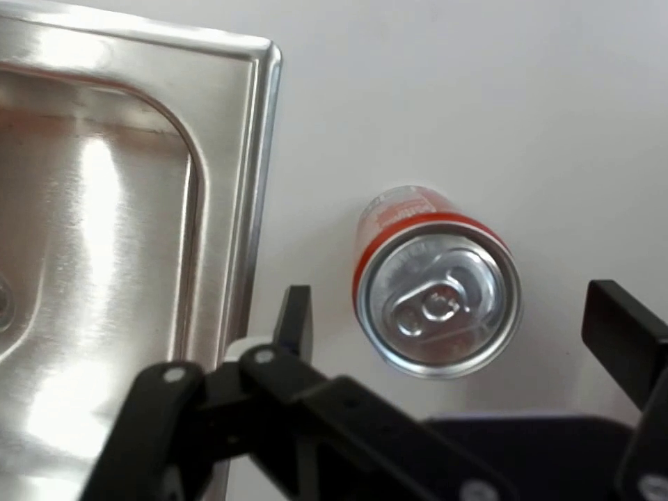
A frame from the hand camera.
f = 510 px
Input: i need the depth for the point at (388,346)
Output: The point at (388,346) sits 0.173 meters from the camera.
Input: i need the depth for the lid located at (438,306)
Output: The lid located at (438,306) sits 0.170 meters from the camera.
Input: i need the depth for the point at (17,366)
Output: The point at (17,366) sits 0.289 meters from the camera.
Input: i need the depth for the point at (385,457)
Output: The point at (385,457) sits 0.079 meters from the camera.
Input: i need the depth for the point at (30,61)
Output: The point at (30,61) sits 0.247 meters from the camera.
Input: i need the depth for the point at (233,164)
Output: The point at (233,164) sits 0.250 meters from the camera.
